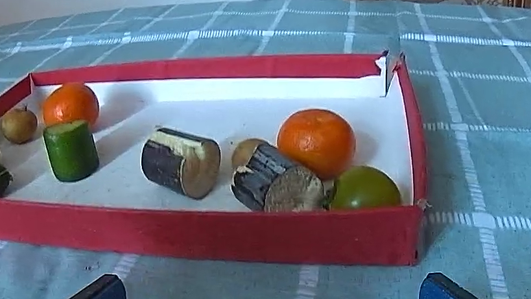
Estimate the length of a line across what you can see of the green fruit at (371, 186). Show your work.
Real size ≈ 3.0 cm
Endpoints: (332, 189), (396, 185)
Apparent size = √((396 - 332)² + (189 - 185)²) = 64 px
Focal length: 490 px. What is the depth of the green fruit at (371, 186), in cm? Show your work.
Distance from the camera = focal length × real size / apparent size = 490 × 3.0 / 64 = 23.0 cm
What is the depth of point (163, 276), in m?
0.223
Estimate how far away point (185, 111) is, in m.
0.367
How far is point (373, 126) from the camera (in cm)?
32.6
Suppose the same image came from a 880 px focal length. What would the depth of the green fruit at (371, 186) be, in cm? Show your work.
Distance from the camera = focal length × real size / apparent size = 880 × 3.0 / 64 = 41.2 cm
